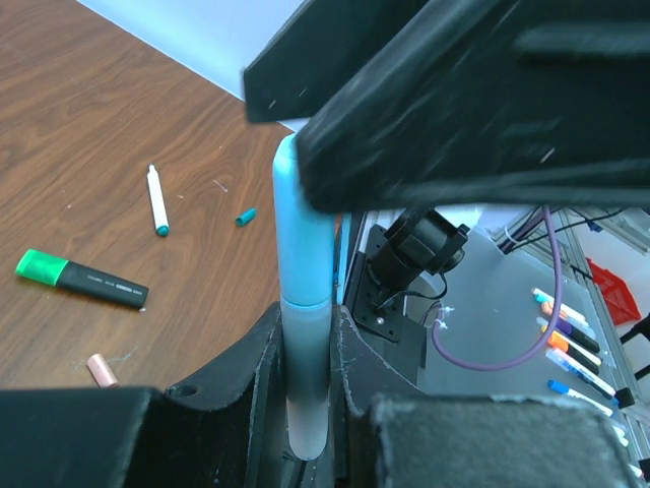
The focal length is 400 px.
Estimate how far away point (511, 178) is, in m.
0.06
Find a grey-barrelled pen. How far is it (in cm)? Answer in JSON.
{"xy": [307, 386], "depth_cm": 12.3}
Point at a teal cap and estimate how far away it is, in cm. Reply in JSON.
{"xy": [245, 216], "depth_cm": 50.7}
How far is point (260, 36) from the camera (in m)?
0.68
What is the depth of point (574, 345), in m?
0.67
